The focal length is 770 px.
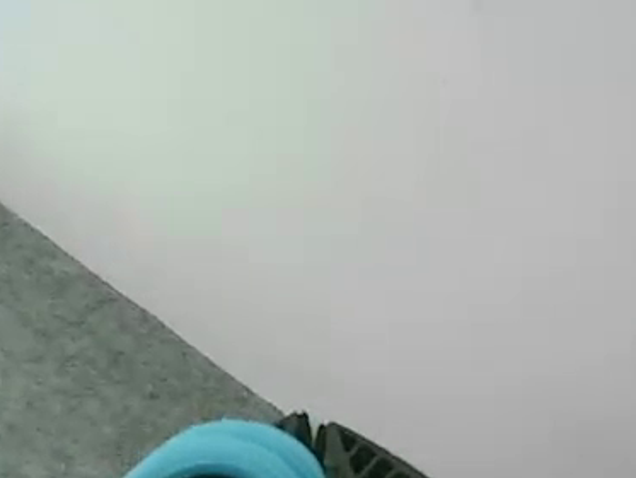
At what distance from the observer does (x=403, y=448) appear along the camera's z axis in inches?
18.33

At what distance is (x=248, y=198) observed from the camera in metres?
0.454

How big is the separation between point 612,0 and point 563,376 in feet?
0.601

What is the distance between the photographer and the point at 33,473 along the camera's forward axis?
0.415 meters

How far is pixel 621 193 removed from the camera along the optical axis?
0.337 m

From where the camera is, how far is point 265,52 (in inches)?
16.14

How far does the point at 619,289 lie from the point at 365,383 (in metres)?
0.168

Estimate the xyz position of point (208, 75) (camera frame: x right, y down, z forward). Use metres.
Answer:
(-0.059, -0.089, 0.435)

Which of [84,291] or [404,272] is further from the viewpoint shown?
[84,291]

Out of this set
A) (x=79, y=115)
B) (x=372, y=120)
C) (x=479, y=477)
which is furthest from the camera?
(x=79, y=115)

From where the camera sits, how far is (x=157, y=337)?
51.2 centimetres

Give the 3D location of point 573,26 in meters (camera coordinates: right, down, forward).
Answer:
(0.107, -0.089, 0.323)

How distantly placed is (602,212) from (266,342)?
230 millimetres

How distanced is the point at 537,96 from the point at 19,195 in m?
0.371

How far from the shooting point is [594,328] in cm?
36.8

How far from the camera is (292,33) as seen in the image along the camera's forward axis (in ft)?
1.304

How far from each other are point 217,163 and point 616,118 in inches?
8.90

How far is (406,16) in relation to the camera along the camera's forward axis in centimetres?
36.1

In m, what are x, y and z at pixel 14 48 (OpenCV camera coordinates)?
(-0.188, -0.118, 0.508)

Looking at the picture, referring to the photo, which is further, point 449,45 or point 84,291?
point 84,291

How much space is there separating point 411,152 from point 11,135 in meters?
0.294

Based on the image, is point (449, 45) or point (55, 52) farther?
point (55, 52)

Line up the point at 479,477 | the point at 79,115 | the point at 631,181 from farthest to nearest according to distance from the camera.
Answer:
the point at 79,115
the point at 479,477
the point at 631,181
